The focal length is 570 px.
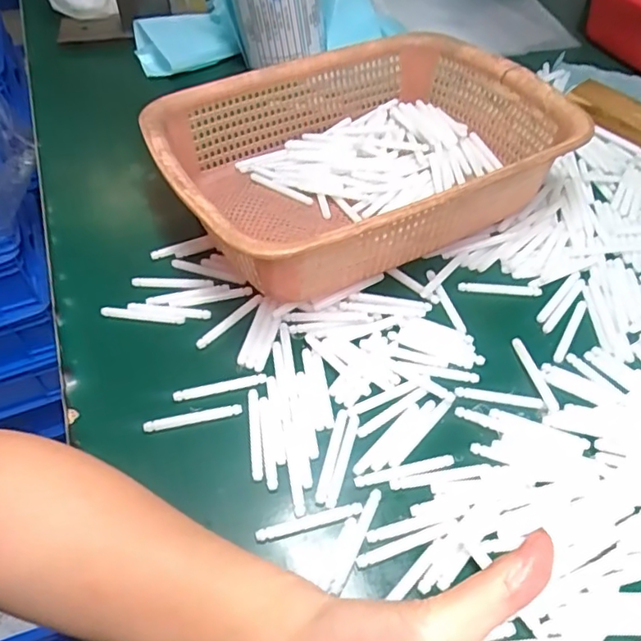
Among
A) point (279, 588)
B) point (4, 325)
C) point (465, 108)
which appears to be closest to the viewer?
point (279, 588)

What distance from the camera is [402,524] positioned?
0.998 ft

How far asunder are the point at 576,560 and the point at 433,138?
13.58 inches

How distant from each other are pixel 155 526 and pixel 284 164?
318mm

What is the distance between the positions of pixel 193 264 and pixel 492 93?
0.28 meters

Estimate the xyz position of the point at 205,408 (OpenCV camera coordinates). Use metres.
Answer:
(-0.071, 0.054, 0.353)

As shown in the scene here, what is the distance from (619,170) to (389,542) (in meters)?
0.36

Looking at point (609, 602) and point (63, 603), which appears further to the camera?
point (609, 602)

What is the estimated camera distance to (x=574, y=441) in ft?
1.09

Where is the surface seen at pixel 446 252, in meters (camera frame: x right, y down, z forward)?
(0.094, -0.050, 0.426)

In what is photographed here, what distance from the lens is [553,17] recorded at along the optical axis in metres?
0.72

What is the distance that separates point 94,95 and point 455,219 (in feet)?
1.40

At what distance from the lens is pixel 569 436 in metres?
0.33

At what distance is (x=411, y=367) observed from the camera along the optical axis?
365 millimetres

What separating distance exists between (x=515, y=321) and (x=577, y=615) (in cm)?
18.1

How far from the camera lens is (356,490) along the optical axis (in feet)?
1.04

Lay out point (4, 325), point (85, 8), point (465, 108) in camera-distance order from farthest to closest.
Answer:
point (4, 325) > point (85, 8) > point (465, 108)

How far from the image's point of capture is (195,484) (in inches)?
12.61

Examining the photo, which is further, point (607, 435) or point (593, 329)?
point (593, 329)

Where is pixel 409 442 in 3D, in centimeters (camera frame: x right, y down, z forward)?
(5.2, 7.1, 33.4)

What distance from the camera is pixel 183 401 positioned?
0.35 m

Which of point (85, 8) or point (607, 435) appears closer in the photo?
point (607, 435)

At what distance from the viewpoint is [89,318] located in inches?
15.49
